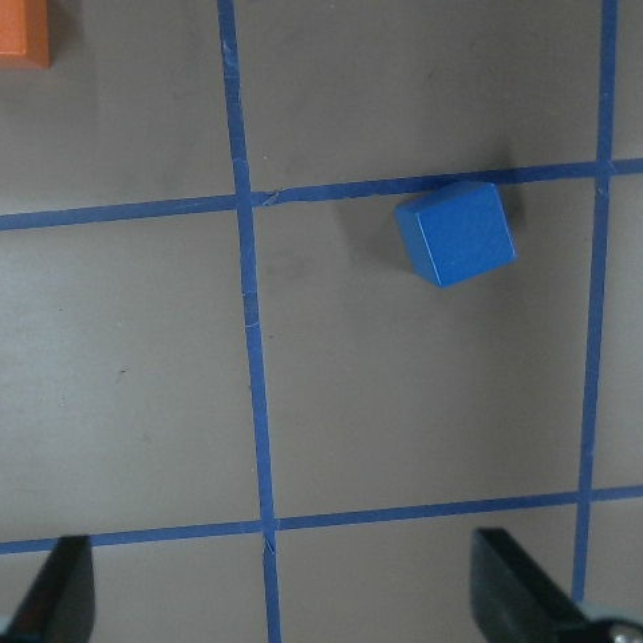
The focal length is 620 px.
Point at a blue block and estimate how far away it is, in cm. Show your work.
Position in the image: (457, 237)
Opposite edges: (408, 250), (503, 215)
Span in pixels = √((503 - 408)² + (250 - 215)²) = 101 px
True span ≈ 6.1 cm
Depth = focal length × true span / span in pixels = 620 × 6.1 / 101 = 37.4 cm
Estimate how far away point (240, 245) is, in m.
0.419
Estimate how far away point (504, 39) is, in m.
0.391
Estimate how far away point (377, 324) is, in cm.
43.4
